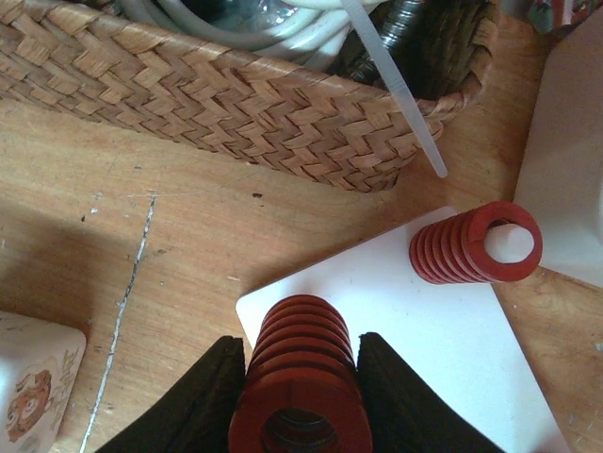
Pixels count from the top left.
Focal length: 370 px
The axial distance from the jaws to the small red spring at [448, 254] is 5.3 cm.
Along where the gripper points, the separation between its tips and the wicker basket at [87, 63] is 6.3 cm.
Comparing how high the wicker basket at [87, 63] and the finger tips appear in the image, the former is higher.
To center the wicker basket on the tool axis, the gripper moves 7.4 cm to the left and 6.6 cm up.
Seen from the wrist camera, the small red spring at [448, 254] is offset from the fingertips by 5.7 cm to the right.
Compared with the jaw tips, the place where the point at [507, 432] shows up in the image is lower.
